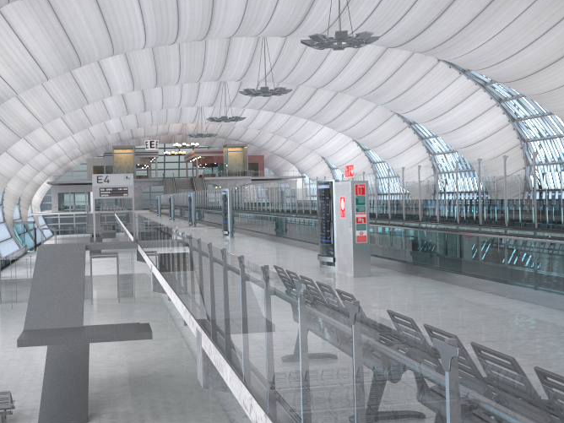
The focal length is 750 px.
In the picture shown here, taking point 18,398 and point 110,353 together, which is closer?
point 18,398

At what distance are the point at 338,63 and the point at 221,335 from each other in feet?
185

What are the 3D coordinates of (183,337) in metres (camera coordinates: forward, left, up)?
(35.88, 4.73, -6.04)

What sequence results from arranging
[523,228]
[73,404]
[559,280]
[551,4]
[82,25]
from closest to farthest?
[559,280] → [523,228] → [73,404] → [82,25] → [551,4]

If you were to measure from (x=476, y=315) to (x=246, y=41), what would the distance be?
5096cm

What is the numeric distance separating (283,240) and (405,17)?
81.3 ft

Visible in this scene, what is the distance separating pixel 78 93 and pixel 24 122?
4890 millimetres

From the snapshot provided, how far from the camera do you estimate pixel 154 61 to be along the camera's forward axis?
58036 mm

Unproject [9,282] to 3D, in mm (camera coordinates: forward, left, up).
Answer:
(46012, 16994, -4434)

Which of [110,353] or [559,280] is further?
[110,353]

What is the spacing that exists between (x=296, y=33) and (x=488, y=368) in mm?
47043

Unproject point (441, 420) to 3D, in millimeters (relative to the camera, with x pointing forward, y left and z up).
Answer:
(2582, -537, -706)

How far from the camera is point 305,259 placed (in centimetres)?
1836

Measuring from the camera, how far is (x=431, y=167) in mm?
17263

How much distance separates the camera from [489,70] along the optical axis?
50682 mm

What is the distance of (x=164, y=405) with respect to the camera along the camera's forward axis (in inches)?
934

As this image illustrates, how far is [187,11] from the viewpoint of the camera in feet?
136

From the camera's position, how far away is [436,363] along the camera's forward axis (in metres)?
2.60

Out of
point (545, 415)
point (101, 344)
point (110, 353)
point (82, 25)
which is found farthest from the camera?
point (82, 25)

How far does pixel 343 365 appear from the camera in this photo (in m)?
3.62

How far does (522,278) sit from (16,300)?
1606 inches

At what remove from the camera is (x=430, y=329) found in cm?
377
